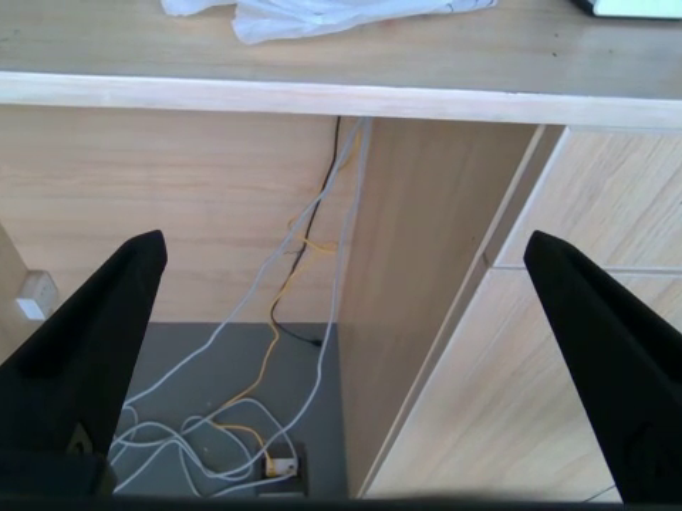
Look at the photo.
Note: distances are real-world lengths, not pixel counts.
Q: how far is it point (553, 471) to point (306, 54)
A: 83.8 cm
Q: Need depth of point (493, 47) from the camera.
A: 30.0 cm
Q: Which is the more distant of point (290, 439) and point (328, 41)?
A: point (290, 439)
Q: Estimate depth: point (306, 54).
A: 27.0 cm
